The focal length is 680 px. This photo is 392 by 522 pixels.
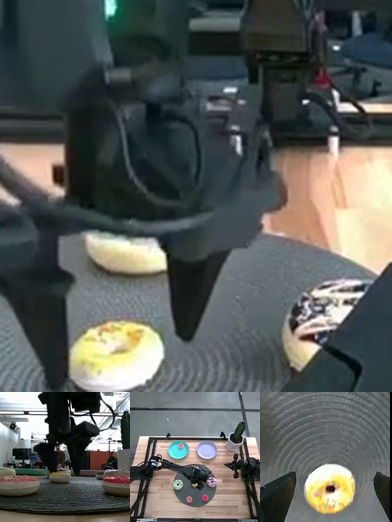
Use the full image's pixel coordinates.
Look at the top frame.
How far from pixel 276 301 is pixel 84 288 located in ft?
0.440

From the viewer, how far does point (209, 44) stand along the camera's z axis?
1.236 m

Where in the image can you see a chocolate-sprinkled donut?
(330, 320)

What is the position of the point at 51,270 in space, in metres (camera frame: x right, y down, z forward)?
(-0.062, 0.033, 0.327)

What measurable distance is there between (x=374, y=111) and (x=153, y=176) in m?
0.596

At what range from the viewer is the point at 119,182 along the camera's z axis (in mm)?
314

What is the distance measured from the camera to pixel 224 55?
4.080 feet

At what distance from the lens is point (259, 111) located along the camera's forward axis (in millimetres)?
766

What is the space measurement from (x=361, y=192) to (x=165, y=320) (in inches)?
10.39

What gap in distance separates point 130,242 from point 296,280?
122mm

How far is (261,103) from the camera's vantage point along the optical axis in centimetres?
77.0

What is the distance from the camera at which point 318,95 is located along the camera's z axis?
0.783m

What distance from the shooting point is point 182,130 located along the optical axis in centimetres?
33.0

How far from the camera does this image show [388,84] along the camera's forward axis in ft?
10.152

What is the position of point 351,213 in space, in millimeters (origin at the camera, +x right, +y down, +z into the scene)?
(139, 16, 592)
